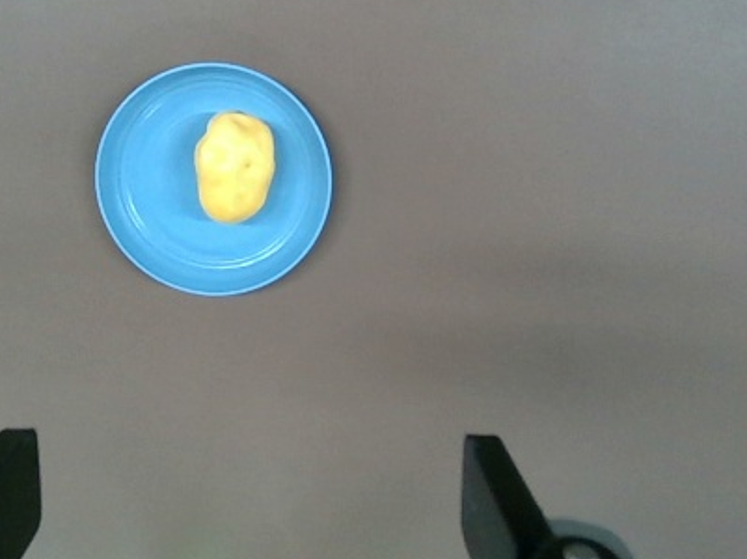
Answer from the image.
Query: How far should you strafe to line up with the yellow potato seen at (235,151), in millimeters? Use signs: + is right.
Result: -40
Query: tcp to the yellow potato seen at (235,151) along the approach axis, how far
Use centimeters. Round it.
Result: 41
